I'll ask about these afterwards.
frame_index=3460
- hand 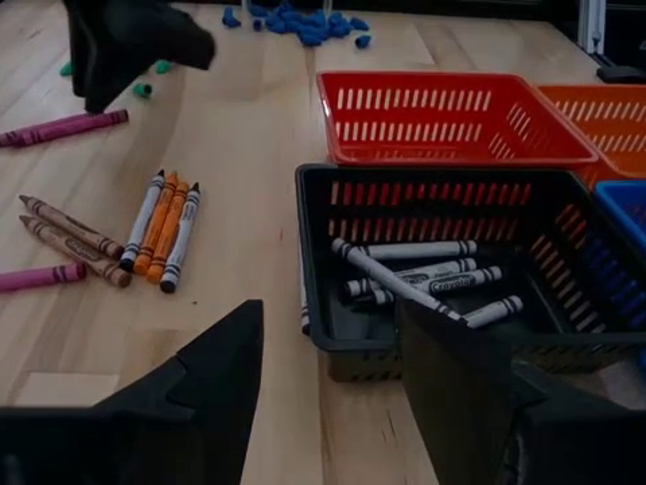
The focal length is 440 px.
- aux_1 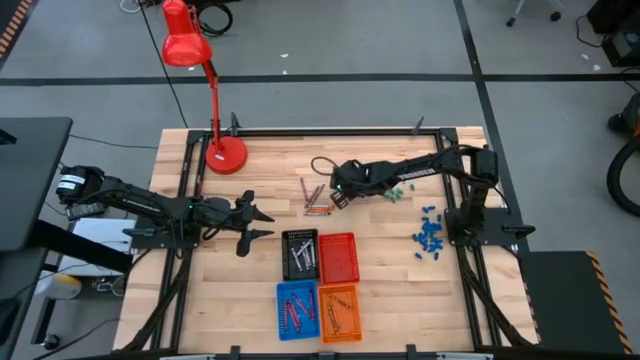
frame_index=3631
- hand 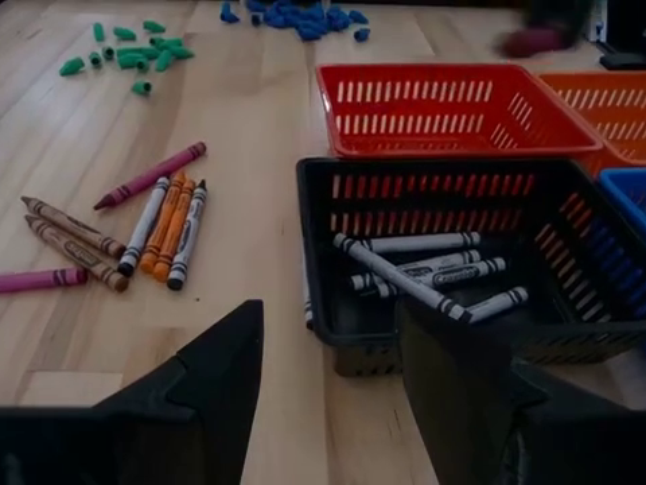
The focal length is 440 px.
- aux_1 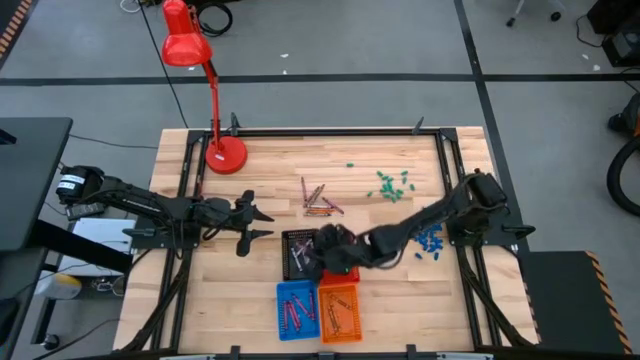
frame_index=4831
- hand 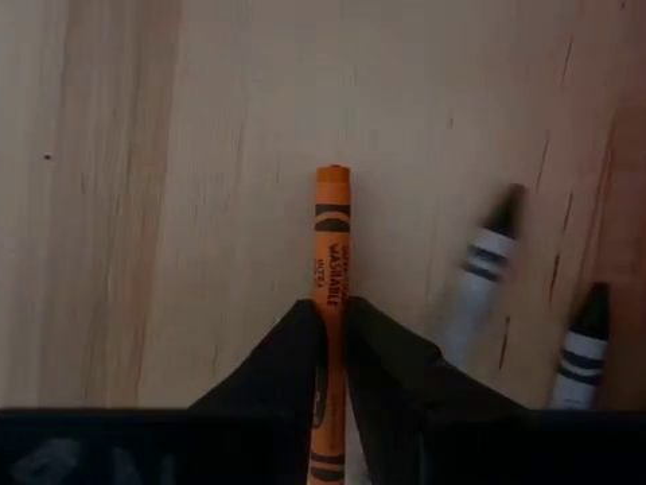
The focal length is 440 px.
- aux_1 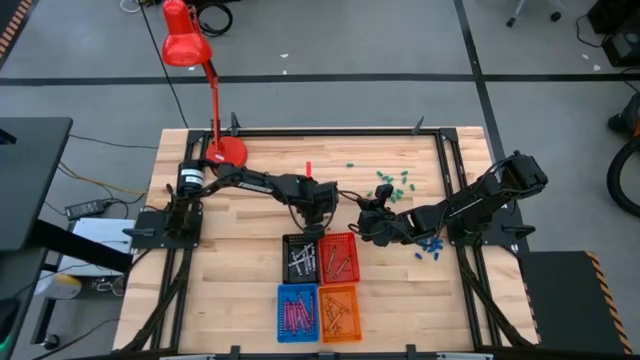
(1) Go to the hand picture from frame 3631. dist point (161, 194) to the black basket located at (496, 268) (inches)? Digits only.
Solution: 8.2
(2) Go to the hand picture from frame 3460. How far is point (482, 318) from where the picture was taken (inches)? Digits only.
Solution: 9.1
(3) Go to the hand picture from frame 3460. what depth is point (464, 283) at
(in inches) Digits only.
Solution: 9.7
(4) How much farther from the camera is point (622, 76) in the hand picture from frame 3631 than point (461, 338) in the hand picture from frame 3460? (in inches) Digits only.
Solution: 9.6
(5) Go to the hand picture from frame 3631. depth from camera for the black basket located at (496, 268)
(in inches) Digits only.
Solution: 9.9
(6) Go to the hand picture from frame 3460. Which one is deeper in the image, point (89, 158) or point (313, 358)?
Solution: point (89, 158)
